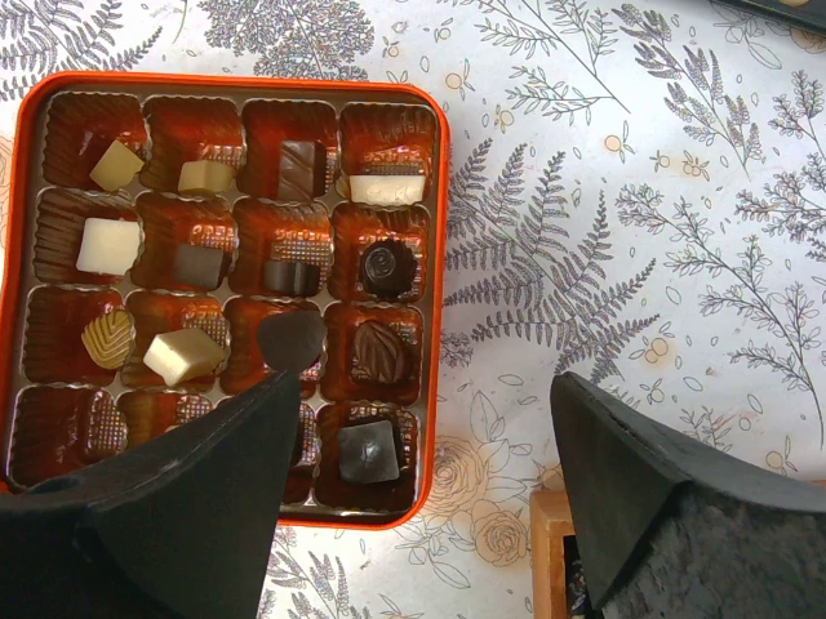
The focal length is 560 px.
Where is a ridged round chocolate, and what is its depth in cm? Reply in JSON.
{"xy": [389, 265], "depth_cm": 26.6}
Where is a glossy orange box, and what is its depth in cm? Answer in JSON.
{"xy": [74, 412], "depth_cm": 25.7}
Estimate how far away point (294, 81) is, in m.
0.23
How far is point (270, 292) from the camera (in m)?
0.26
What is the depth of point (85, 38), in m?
0.30
